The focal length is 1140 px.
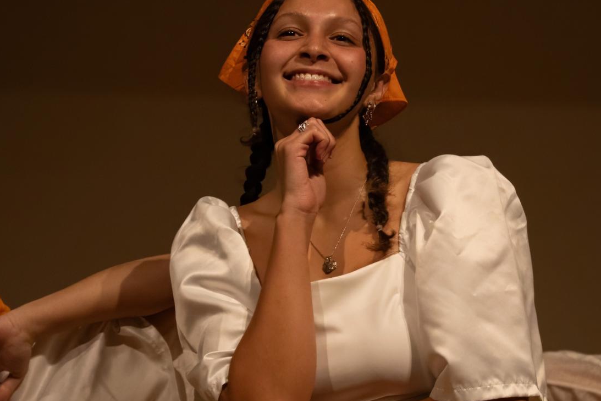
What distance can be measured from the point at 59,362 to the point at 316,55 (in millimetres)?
962

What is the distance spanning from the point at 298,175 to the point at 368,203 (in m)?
0.16

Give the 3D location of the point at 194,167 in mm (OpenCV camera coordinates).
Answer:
(-380, -118, 4141)

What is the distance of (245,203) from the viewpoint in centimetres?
208

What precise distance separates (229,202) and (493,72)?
105cm

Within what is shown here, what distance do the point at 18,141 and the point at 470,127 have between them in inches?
63.9

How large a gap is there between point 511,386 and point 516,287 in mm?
145

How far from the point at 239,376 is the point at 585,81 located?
278 centimetres

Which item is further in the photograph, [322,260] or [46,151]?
[46,151]

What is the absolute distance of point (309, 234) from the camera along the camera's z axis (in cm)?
172

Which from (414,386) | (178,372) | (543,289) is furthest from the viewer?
(543,289)

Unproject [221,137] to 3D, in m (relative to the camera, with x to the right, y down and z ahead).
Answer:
(-0.29, -0.23, 4.17)

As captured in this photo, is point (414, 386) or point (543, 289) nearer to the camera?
point (414, 386)

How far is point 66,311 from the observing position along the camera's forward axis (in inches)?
91.4

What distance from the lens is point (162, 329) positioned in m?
2.40

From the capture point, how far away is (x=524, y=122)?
4.08 meters

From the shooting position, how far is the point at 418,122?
4.09m

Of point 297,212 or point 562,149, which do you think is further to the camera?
point 562,149

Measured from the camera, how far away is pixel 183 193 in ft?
13.5

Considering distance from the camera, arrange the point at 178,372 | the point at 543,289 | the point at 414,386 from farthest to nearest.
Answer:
the point at 543,289, the point at 178,372, the point at 414,386

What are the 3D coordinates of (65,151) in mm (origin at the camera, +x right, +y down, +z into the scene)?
(-845, -175, 4154)

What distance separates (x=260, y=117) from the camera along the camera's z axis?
6.70ft

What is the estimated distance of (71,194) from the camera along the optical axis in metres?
4.14
